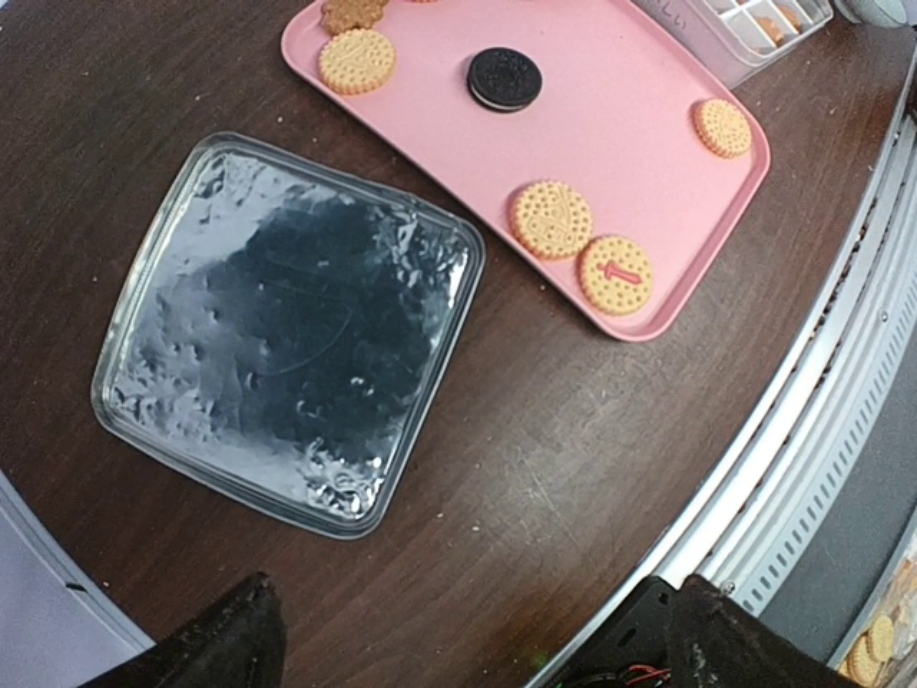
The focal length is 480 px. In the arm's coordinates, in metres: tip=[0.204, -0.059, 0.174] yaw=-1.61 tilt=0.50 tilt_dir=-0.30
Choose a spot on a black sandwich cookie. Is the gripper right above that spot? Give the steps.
Black sandwich cookie: at (505, 79)
Where the gripper would land: (434, 473)
Offset right in the image ≈ 0.038 m
Offset up in the image ≈ 0.234 m
Image right, in the arm's axes = (cos(yaw), sin(yaw)) = (cos(-1.61), sin(-1.61)) = (-0.039, -0.999)
Image up, in the arm's axes = (-sin(yaw), cos(yaw)) = (0.999, -0.039)
Move = offset right · image right + offset up · image up = 0.038 · (-0.039, -0.999) + 0.234 · (0.999, -0.039) = (0.232, -0.047) m
Goal = tip + move = (0.204, -0.059) + (0.232, -0.047) = (0.436, -0.106) m
Distance to move = √(0.232² + (-0.047)²) = 0.237 m
Lined up (within 0.02 m)? 0.237 ≥ 0.02, so no
